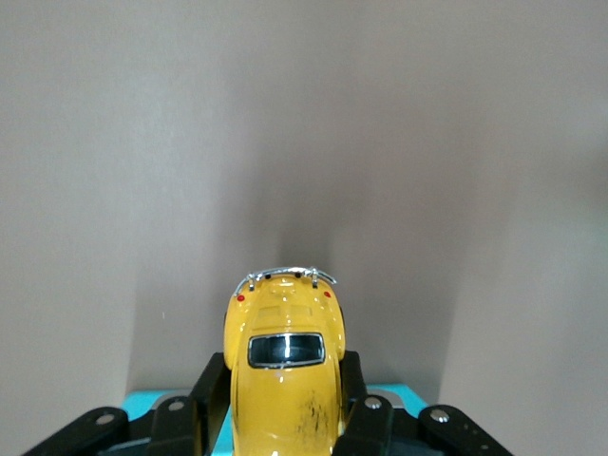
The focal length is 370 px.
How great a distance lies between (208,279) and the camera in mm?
345

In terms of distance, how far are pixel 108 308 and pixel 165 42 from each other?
237 millimetres

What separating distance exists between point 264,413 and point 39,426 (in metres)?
0.337

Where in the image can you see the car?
(286, 367)

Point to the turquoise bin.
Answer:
(393, 392)

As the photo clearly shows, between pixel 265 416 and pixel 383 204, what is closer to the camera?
pixel 265 416

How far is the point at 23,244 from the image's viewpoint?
0.307 meters

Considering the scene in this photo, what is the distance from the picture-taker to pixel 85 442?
0.097 m

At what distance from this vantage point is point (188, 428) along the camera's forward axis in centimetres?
10.3

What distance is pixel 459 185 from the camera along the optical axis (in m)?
0.386

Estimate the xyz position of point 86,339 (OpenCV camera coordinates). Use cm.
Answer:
(-19.9, 9.7, 33.0)

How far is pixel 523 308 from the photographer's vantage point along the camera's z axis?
431mm

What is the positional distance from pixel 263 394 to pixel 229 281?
0.784 feet

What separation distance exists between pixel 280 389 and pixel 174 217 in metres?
0.247

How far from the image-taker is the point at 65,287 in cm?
31.9

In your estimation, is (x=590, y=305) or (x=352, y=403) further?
(x=590, y=305)

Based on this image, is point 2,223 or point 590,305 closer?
point 2,223

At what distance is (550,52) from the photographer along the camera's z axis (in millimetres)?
384

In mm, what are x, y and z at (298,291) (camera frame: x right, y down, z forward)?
(-3, 22, 135)
